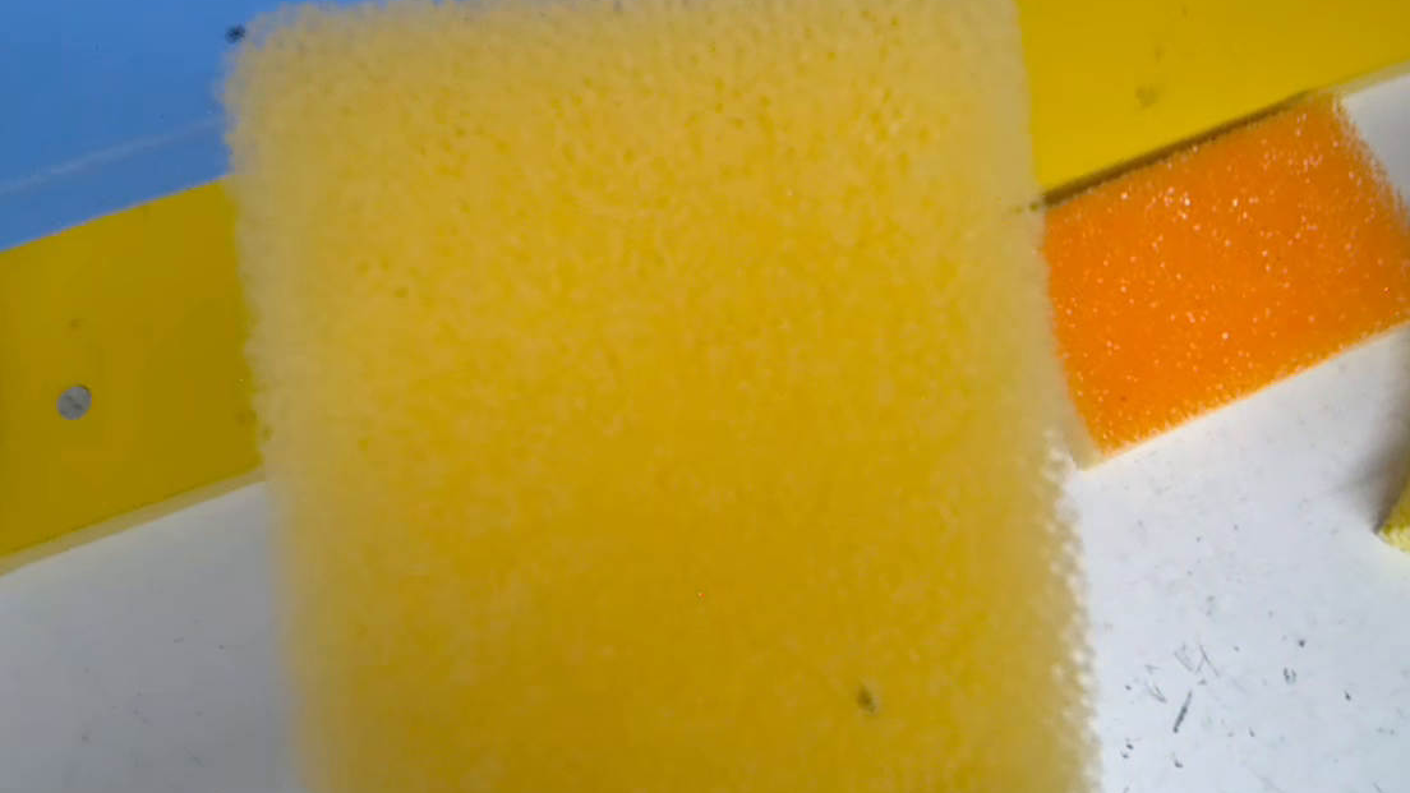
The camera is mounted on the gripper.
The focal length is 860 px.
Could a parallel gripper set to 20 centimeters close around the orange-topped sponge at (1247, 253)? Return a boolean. true
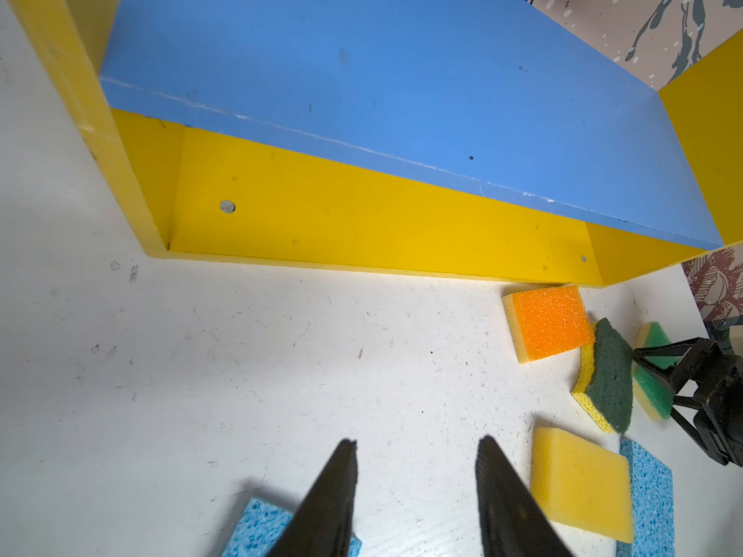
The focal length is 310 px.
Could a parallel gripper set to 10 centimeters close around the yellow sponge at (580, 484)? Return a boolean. true
